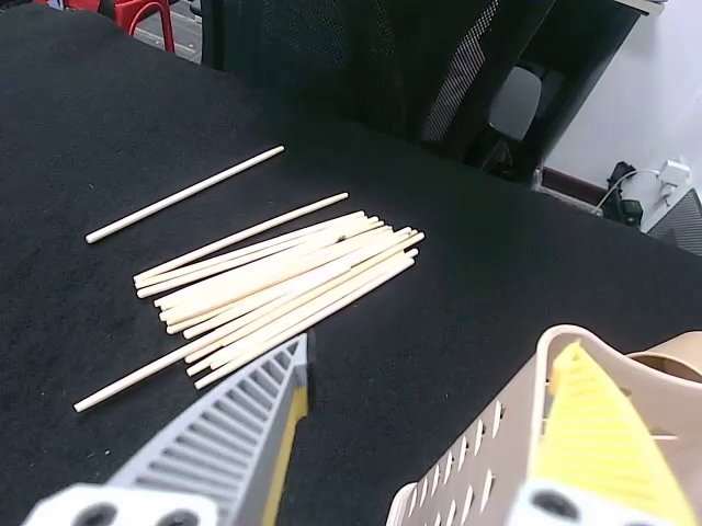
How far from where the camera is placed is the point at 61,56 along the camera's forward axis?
0.531 metres

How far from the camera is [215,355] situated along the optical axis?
32.7 cm

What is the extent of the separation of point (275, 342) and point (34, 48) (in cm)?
44.7

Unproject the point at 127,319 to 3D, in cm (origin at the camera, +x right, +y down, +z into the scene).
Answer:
(-15.0, 3.8, 33.5)

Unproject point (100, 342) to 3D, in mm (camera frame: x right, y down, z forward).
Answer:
(-161, 51, 320)

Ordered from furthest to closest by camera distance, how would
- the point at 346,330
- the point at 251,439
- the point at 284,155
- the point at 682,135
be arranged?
the point at 682,135 > the point at 284,155 > the point at 346,330 > the point at 251,439

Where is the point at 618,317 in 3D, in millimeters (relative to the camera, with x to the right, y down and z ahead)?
(231, 47, 430)

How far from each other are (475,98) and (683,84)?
1061 mm

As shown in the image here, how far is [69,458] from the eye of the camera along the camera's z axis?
0.884 ft

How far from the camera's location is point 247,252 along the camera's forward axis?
396 mm

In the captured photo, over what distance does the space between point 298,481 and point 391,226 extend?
0.242 m

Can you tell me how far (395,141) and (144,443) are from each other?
397mm

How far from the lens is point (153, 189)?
42.6 centimetres

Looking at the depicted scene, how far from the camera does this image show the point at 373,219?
455mm

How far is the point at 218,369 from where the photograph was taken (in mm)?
321

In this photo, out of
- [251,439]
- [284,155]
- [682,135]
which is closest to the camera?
[251,439]

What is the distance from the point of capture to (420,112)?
676 millimetres

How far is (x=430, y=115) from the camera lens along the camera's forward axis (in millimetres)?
680

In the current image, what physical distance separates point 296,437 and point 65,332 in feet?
0.536

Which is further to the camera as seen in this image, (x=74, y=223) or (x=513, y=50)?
(x=513, y=50)

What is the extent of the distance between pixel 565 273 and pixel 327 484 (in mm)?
295

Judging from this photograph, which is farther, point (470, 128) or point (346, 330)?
point (470, 128)

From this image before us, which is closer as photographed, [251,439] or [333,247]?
[251,439]
